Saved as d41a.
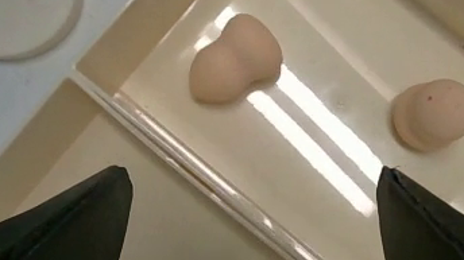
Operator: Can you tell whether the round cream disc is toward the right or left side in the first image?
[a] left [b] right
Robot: a
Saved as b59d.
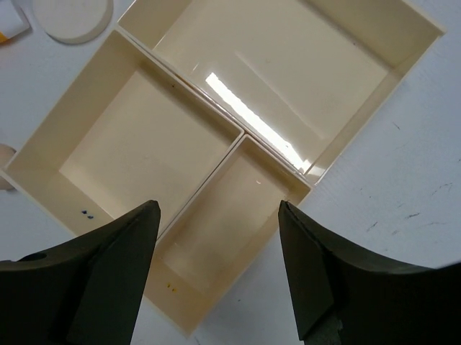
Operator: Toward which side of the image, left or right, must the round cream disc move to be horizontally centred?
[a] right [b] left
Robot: a
